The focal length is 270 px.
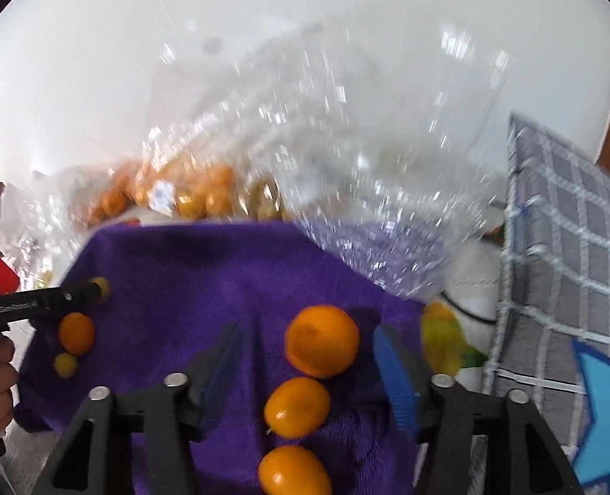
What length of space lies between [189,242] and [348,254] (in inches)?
5.49

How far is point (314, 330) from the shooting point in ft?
0.47

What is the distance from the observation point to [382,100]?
23.8cm

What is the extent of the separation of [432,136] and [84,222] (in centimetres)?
44.5

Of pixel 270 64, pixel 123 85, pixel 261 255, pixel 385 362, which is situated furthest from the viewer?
pixel 123 85

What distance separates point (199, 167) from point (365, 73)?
21.5cm

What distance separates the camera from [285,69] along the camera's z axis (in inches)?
9.39

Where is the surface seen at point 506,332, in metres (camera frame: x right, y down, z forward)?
(0.128, 0.053, 0.133)

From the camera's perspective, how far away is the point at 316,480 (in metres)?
0.09

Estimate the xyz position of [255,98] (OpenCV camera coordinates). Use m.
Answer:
(-0.053, -0.161, 0.261)

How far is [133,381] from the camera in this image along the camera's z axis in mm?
159

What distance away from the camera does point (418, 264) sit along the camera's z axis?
0.15 meters

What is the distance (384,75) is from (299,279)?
225 millimetres

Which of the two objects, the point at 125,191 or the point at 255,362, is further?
the point at 125,191

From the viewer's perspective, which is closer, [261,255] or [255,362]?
[255,362]

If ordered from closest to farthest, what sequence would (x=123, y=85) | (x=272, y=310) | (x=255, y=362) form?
(x=255, y=362) < (x=272, y=310) < (x=123, y=85)

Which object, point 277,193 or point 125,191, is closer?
point 277,193

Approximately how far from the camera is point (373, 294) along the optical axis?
0.18 m

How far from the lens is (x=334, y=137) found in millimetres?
213

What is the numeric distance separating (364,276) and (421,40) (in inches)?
10.34

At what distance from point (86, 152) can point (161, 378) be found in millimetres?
484

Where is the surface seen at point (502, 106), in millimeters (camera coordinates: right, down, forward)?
(241, -176, 238)

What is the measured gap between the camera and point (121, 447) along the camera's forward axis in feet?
0.15
